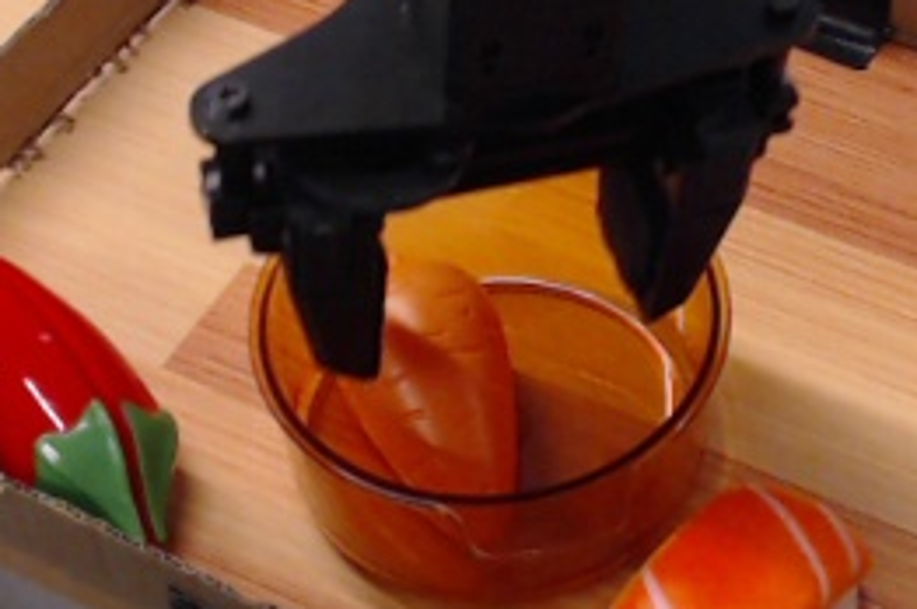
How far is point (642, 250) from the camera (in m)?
0.385
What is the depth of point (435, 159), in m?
0.347
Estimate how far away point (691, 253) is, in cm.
37.5
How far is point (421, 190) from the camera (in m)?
0.350
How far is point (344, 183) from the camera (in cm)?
34.2
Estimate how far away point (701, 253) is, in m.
0.377
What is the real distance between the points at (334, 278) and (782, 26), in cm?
8.4
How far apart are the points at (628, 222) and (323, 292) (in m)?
0.067
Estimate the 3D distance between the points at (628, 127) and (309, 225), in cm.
5.7
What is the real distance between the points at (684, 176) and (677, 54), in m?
0.024
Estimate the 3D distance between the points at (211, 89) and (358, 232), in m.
0.032
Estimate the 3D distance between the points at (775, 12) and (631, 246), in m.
0.063
